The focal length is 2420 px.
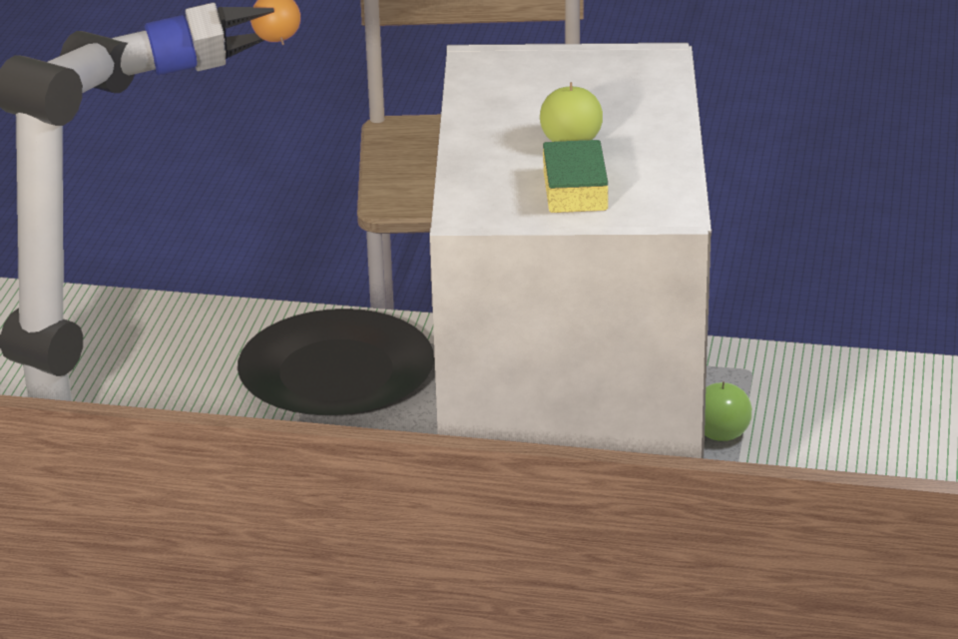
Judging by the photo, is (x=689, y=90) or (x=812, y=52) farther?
(x=812, y=52)

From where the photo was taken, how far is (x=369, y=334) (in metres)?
3.239

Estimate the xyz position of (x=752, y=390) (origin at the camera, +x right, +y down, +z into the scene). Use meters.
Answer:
(0.353, 0.092, 3.121)

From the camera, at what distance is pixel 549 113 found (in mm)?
2746

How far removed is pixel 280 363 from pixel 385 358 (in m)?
0.138

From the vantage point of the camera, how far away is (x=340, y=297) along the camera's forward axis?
5.026 metres

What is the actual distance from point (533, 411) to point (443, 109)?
393 mm

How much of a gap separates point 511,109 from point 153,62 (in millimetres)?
570

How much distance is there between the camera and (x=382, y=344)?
3.221 meters

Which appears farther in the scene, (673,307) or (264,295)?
(264,295)

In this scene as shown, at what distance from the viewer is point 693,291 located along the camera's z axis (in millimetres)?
2640

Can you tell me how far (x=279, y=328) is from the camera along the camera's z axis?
3242 mm

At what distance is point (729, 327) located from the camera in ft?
16.040

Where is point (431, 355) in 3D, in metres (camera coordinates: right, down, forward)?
(-0.062, 0.048, 3.172)

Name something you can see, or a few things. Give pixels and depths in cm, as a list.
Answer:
- plate [335, 361]: 319.2 cm

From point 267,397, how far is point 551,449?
0.839 metres

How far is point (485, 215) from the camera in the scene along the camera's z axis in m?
2.649

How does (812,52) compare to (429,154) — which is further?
(812,52)
